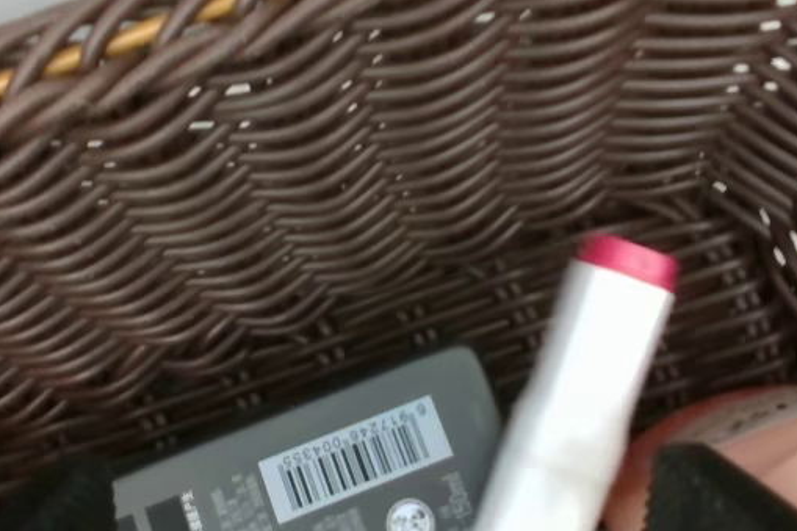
(1) hmm, the marker at <556, 448>... left of my hand or right?
Solution: right
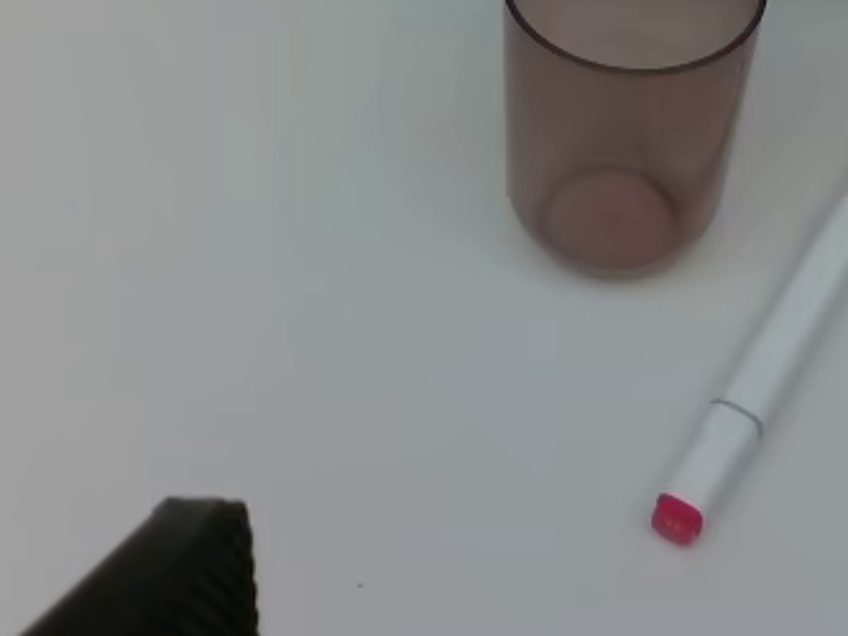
(2) hmm, the mauve cup... left of my hand or right?
Solution: right
